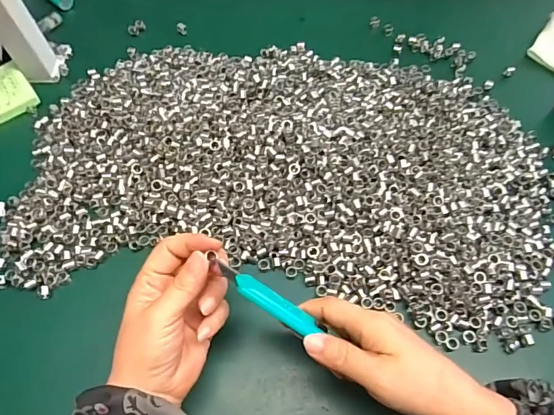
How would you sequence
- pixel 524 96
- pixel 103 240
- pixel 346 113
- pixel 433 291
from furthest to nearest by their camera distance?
pixel 524 96, pixel 346 113, pixel 103 240, pixel 433 291

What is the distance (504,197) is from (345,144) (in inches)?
6.31

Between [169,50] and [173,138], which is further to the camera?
[169,50]

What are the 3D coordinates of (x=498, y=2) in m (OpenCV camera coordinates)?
(0.297, -0.270, 0.579)

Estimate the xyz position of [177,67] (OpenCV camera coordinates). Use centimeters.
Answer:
(-11.1, -15.5, 50.9)

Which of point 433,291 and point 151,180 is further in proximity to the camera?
point 151,180

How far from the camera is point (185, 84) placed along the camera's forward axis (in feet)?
1.612

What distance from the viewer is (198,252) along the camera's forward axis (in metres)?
0.288

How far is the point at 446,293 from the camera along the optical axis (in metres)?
0.353

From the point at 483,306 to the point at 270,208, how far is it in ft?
0.675

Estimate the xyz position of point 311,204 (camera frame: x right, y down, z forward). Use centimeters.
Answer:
(3.3, -0.1, 39.9)

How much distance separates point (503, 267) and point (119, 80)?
437 mm

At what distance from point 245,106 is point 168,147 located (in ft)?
0.301

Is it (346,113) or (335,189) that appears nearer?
(335,189)

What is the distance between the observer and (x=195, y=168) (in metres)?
0.422

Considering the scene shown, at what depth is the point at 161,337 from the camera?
270 millimetres

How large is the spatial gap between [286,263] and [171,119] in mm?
191

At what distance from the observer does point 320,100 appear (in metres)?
0.466

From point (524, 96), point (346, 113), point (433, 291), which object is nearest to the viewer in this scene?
point (433, 291)

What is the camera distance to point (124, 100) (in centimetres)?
47.4

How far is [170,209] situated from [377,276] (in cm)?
19.8

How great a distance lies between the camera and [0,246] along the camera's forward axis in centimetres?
40.1

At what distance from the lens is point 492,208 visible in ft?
1.309
